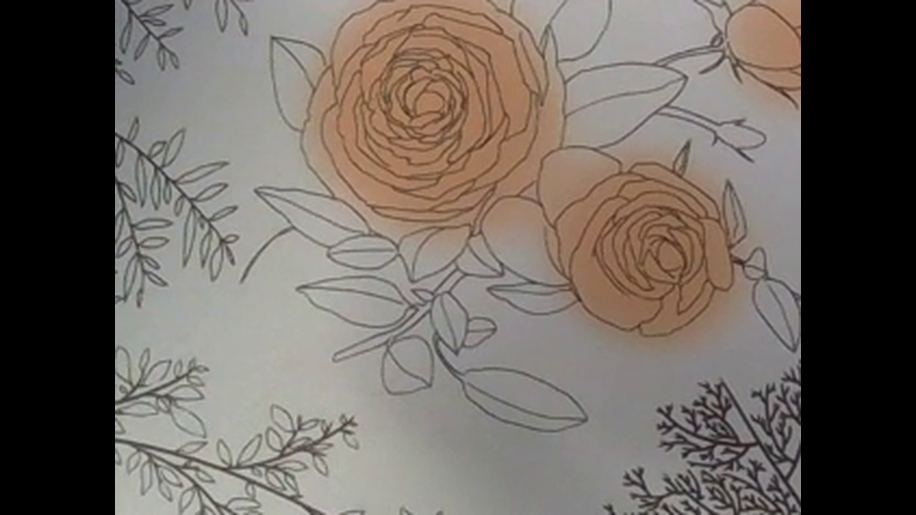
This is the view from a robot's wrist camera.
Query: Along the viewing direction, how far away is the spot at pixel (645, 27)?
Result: 14.8 cm
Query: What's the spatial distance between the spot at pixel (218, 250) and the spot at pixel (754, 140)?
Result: 8.8 cm
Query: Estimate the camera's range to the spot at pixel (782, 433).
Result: 14.3 cm
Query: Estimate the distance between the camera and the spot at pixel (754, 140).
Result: 14.6 cm
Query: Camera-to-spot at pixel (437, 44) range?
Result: 15.1 cm
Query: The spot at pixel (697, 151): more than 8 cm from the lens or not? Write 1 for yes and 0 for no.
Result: 1
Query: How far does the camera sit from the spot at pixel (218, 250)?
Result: 15.3 cm
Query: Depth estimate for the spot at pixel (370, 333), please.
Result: 15.0 cm
